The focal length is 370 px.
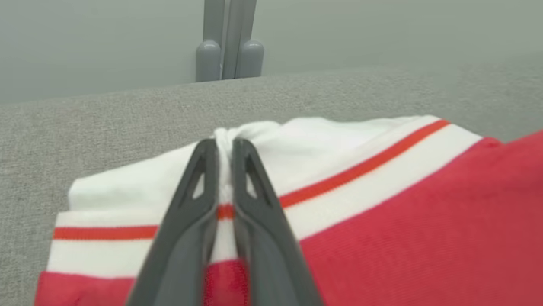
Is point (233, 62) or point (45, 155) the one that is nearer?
point (45, 155)

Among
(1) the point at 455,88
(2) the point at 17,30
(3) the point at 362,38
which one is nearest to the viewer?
(1) the point at 455,88

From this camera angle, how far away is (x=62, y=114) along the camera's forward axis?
22.5 centimetres

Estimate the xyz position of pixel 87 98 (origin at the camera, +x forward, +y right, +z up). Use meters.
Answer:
(0.245, -0.130, 0.039)

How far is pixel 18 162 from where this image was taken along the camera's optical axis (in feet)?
0.62

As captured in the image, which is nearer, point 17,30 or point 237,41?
point 17,30

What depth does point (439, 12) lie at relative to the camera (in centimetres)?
67.4

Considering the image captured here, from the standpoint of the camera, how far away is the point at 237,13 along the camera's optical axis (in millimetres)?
541

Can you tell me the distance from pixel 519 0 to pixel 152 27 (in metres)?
0.66

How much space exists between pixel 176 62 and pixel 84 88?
0.15m

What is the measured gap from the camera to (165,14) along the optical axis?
1.643 ft

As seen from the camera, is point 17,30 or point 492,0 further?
point 492,0

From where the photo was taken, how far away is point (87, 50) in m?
0.49

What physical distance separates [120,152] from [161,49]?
374 millimetres

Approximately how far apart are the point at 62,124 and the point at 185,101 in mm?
84

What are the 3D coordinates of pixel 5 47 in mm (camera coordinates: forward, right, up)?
(445, -358, 142)

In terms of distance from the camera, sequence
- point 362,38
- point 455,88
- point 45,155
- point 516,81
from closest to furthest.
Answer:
1. point 45,155
2. point 455,88
3. point 516,81
4. point 362,38

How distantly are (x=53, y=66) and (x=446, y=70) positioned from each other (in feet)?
1.61

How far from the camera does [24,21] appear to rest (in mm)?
432

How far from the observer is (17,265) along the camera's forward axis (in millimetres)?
148

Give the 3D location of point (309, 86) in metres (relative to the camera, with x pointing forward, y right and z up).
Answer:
(0.300, 0.029, 0.053)

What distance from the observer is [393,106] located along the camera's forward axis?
28.6 centimetres

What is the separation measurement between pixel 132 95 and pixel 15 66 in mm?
345
